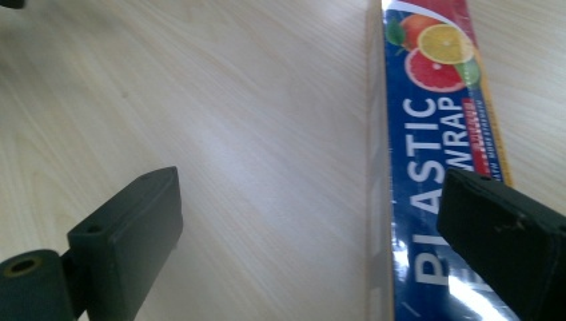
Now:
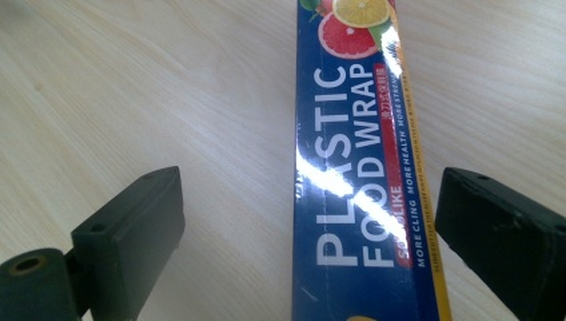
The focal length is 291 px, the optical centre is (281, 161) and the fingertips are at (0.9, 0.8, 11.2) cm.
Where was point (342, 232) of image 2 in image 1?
[440, 252]
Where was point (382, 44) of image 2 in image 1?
[468, 81]
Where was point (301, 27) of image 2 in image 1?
[388, 59]
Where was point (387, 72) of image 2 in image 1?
[475, 107]
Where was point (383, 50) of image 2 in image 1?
[470, 86]
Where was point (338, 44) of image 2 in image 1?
[425, 78]
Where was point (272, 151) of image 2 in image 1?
[342, 171]
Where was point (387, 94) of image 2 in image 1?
[477, 127]
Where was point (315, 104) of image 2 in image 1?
[406, 131]
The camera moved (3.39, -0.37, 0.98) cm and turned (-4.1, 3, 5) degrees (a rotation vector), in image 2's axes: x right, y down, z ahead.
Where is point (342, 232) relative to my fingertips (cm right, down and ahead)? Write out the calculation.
In image 1: (440, 252)
Lens distortion: small
With the camera's turn undone = (440, 252) rotated by (4.1, -3, -5) degrees = (424, 215)
Shift in x = 424 - 342 = 82 px
Pixels from centre = 424 - 281 = 143 px
Depth = (focal length × move right - pixels from centre × move ahead) / shift = (291 × 3.39 - 143 × 0.98) / 82 = (986.49 - 140.14) / 82 = 846.35 / 82 = 10.3 cm
Right of the camera = (x - centre x) × depth / focal length = (342 - 281) × 10.3 / 291 = 2.2 cm
Down from the camera = (y - centre y) × depth / focal length = (232 - 161) × 10.3 / 291 = 2.5 cm
Offset = (right, down, depth) - fingertips = (2.2, 2.5, 10.3) - (0.9, 0.8, 11.2) = (1.3, 1.7, -0.9) cm
Between the fingers? maybe
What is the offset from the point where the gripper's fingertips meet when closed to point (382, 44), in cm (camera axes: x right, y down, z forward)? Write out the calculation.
In image 1: (468, 81)
Lens distortion: small
With the camera's turn undone = (468, 81) rotated by (4.1, -3, -5) degrees = (443, 46)
Shift in x = 443 - 382 = 61 px
Pixels from centre = 443 - 281 = 162 px
Depth = (focal length × move right - pixels from centre × move ahead) / shift = (291 × 3.39 - 162 × 0.98) / 61 = (986.49 - 158.76) / 61 = 827.73 / 61 = 13.6 cm
Right of the camera = (x - centre x) × depth / focal length = (382 - 281) × 13.6 / 291 = 4.7 cm
Down from the camera = (y - centre y) × depth / focal length = (44 - 161) × 13.6 / 291 = -5.5 cm
Offset = (right, down, depth) - fingertips = (4.7, -5.5, 13.6) - (0.9, 0.8, 11.2) = (3.8, -6.3, 2.4) cm
Between the fingers? no
